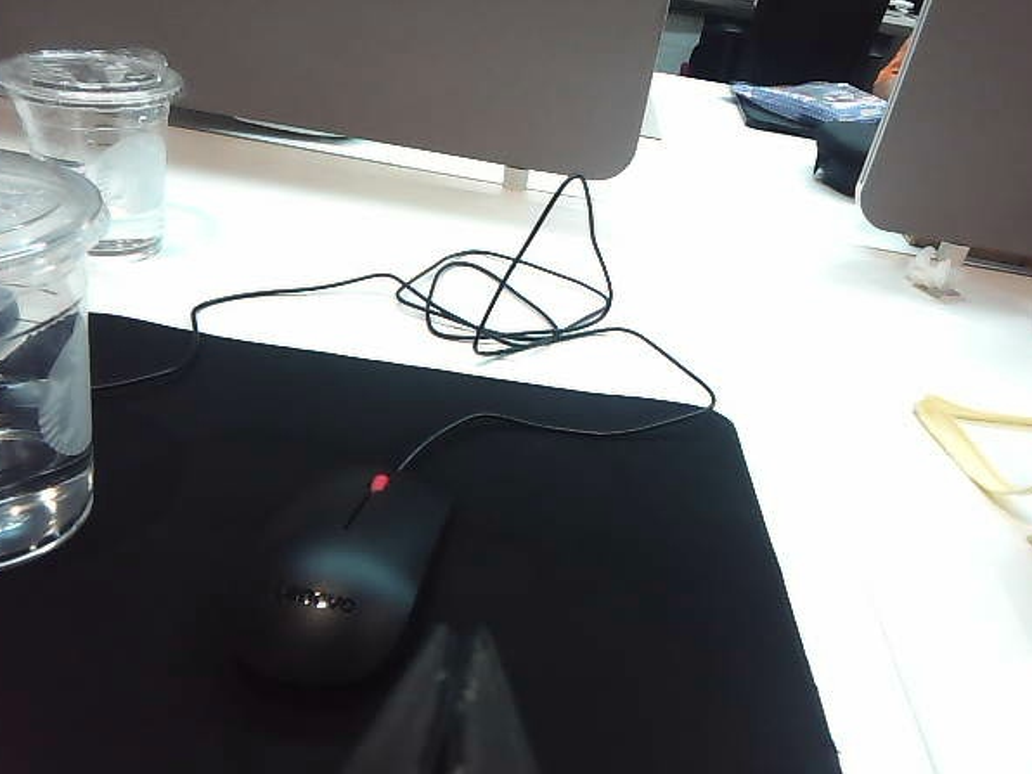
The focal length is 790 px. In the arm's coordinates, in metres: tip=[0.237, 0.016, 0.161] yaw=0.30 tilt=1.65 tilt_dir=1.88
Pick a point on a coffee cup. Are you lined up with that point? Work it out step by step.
Coffee cup: pixel (26, 361)
Spot straight below the gripper: below the picture
Error right in the picture ≈ -0.142 m
Error up in the picture ≈ 0.142 m
Picture right, in the arm's axes = (cos(yaw), sin(yaw)) = (cos(0.30), sin(0.30)) = (0.955, 0.296)
Picture up, in the arm's axes = (-sin(yaw), cos(yaw)) = (-0.296, 0.955)
Move = error right · picture right + error up · picture up = -0.142 · (0.955, 0.296) + 0.142 · (-0.296, 0.955) = (-0.178, 0.094) m
Goal = tip + move = (0.237, 0.016) + (-0.178, 0.094) = (0.059, 0.110) m
Length of the move = √((-0.178)² + 0.094²) = 0.201 m
Lined up (within 0.02 m)? 0.201 ≥ 0.02, so no
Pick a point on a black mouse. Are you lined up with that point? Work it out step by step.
Black mouse: pixel (340, 575)
Spot straight below the gripper: below the picture
Error right in the picture ≈ -0.041 m
Error up in the picture ≈ 0.126 m
Picture right, in the arm's axes = (cos(yaw), sin(yaw)) = (cos(0.30), sin(0.30)) = (0.955, 0.296)
Picture up, in the arm's axes = (-sin(yaw), cos(yaw)) = (-0.296, 0.955)
Move = error right · picture right + error up · picture up = -0.041 · (0.955, 0.296) + 0.126 · (-0.296, 0.955) = (-0.076, 0.108) m
Goal = tip + move = (0.237, 0.016) + (-0.076, 0.108) = (0.161, 0.124) m
Length of the move = √((-0.076)² + 0.108²) = 0.132 m
Lined up (within 0.02 m)? 0.132 ≥ 0.02, so no
